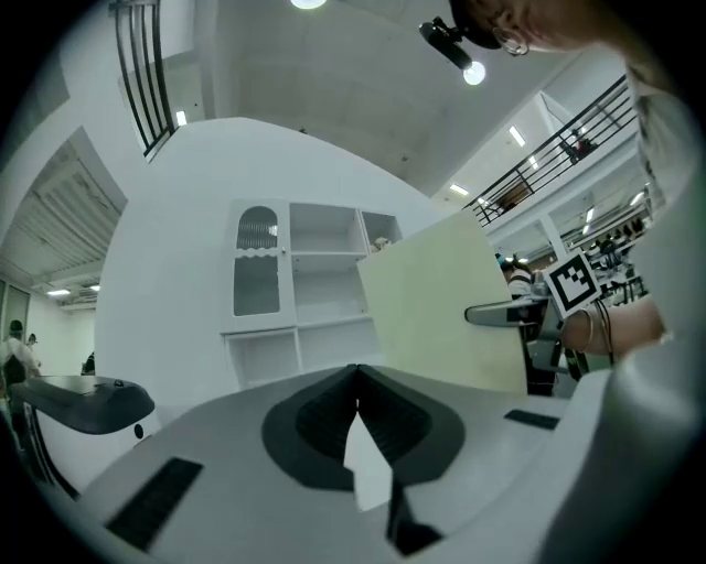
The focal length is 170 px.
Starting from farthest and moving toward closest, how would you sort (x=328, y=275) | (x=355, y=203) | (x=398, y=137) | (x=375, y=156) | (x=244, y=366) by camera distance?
(x=375, y=156)
(x=398, y=137)
(x=355, y=203)
(x=328, y=275)
(x=244, y=366)

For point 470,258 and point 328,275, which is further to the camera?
point 328,275

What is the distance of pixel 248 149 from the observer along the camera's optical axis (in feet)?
3.53

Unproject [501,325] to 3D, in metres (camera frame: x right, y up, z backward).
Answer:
(0.199, -0.059, -0.178)

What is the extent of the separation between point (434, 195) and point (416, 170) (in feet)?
3.75

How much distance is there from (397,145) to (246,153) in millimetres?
4364

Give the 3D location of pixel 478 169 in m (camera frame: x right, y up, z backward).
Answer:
(3.981, 3.627, -3.974)

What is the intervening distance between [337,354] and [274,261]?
0.57 meters

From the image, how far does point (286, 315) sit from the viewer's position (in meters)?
0.60

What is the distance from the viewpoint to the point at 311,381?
0.274 ft

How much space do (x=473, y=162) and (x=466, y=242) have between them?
6.22 m

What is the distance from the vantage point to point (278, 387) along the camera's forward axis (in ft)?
0.25

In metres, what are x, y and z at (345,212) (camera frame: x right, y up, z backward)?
(-0.046, 0.412, -0.932)

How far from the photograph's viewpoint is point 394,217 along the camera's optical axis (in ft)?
3.40

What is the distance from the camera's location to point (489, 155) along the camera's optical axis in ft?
11.51

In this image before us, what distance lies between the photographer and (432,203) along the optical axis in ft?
5.95

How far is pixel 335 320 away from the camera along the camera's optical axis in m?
0.73

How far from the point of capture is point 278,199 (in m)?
0.75

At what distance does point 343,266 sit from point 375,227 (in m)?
0.38

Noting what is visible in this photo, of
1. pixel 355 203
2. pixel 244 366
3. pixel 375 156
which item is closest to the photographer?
pixel 244 366

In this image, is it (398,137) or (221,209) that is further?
(398,137)

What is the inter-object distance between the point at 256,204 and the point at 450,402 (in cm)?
92.7

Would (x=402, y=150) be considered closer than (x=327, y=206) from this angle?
No
